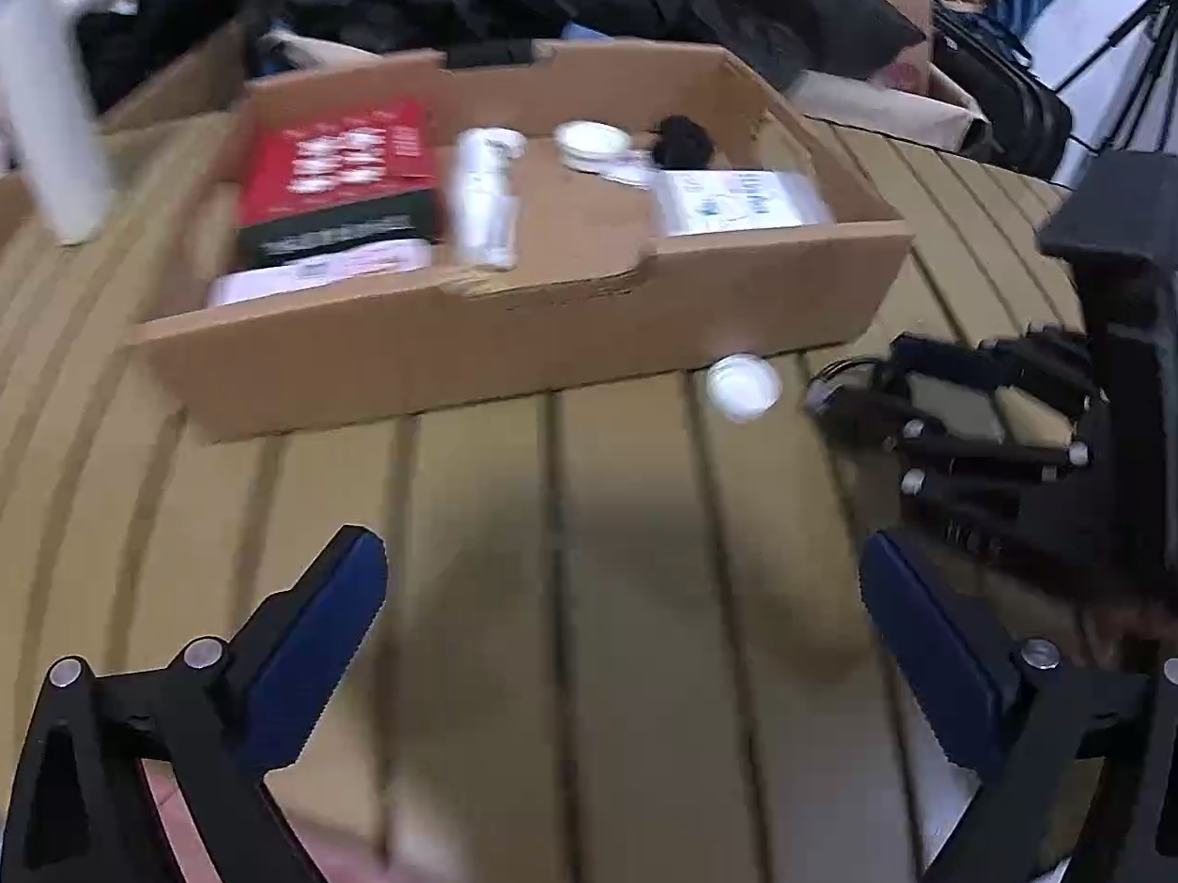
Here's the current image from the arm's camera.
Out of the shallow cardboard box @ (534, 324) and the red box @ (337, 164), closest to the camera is the shallow cardboard box.
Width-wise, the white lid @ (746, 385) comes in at three centimetres.
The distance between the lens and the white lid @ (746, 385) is twenty-four centimetres.
